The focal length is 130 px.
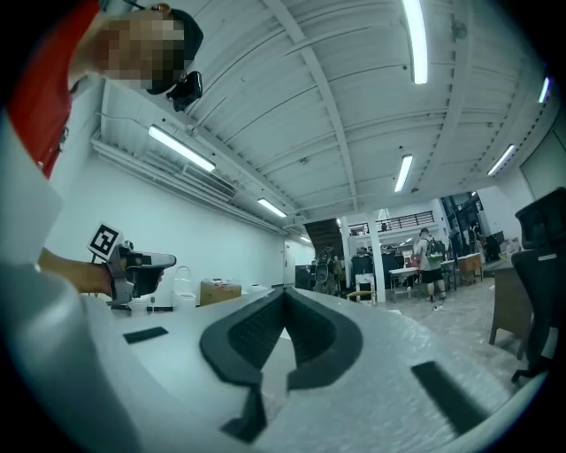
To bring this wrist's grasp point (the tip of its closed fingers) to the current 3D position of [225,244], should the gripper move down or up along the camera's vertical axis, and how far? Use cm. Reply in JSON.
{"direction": "down", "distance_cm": 56.7}

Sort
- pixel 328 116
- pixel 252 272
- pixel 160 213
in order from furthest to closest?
1. pixel 252 272
2. pixel 160 213
3. pixel 328 116

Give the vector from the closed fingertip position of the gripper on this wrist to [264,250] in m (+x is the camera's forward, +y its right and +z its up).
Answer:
(4.880, -0.755, -1.006)

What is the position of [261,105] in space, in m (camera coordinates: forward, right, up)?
(1.383, -0.303, 1.510)

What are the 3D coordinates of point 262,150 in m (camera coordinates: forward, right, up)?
(2.137, -0.393, 1.250)

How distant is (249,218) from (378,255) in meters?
3.873

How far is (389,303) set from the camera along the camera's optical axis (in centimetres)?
248.6

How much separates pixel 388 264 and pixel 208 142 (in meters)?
4.986

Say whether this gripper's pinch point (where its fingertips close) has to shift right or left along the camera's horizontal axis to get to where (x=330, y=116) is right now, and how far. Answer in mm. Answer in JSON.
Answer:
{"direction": "right", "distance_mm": 600}

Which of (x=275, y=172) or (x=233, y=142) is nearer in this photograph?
(x=233, y=142)

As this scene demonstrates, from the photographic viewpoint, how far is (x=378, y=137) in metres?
1.696

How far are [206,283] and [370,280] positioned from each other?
3.826m

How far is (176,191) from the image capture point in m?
2.509

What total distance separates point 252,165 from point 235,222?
2.162 meters

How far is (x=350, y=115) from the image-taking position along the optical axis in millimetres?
1441

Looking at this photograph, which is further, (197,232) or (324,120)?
(197,232)

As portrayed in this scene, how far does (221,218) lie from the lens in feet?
11.992

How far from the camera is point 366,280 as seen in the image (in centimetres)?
281.5

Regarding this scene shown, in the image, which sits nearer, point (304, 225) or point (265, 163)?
point (265, 163)

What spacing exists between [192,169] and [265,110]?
1.761m

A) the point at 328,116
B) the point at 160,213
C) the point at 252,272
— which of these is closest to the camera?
the point at 328,116

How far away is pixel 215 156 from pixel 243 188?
112.6 centimetres

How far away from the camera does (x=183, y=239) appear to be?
2648mm

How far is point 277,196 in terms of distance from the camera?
10.596 feet

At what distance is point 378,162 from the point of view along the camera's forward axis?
2.224 metres

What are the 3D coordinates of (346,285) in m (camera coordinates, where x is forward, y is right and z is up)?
(3.580, 1.829, -1.862)

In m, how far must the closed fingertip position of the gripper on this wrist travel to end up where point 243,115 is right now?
2.142
